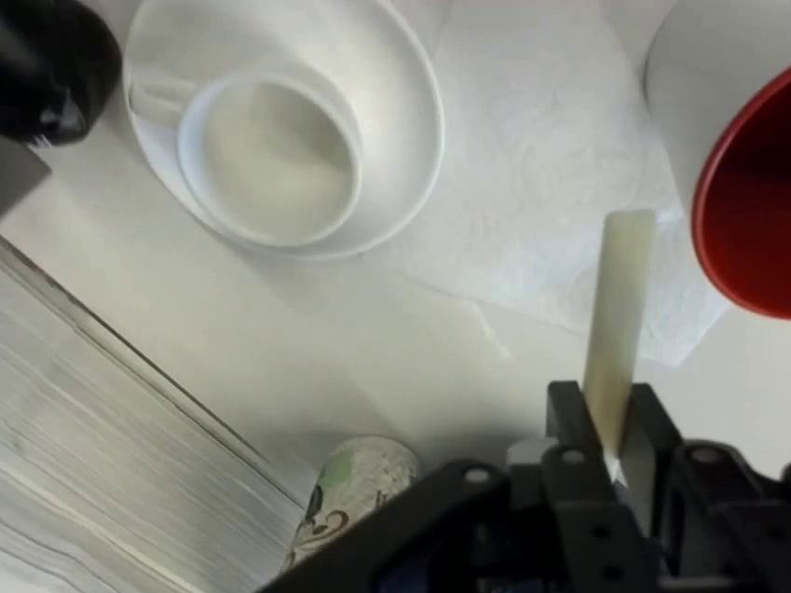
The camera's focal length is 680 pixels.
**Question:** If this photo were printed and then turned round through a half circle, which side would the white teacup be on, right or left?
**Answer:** right

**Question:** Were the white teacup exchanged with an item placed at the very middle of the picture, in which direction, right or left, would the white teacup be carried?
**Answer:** right

